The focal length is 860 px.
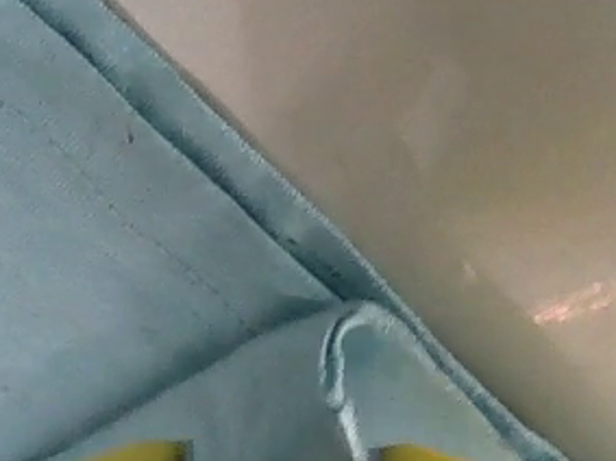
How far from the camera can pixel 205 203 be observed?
0.340 feet

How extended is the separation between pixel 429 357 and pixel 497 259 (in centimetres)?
1.7

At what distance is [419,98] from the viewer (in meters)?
0.091

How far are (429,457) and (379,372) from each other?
0.023 m

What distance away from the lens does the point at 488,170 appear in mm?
95

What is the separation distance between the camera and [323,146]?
3.83 inches

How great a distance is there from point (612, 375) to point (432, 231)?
31 mm

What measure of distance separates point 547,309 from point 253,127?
42 millimetres

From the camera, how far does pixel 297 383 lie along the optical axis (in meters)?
0.110

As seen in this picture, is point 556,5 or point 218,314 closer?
point 556,5

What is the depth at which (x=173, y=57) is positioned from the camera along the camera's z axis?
9.4 centimetres

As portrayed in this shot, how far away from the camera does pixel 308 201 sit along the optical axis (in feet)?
0.334

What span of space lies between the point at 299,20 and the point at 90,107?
28 millimetres

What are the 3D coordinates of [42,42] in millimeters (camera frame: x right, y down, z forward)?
(-31, -22, 97)

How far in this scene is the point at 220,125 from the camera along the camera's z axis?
0.098 m

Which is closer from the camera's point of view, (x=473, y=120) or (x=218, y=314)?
(x=473, y=120)

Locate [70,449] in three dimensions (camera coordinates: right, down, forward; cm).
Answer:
(-4.0, 3.7, 14.4)

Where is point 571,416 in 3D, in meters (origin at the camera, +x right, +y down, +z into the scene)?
(0.035, 0.024, 0.116)

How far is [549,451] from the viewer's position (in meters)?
0.118

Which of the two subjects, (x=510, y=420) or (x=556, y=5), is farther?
(x=510, y=420)
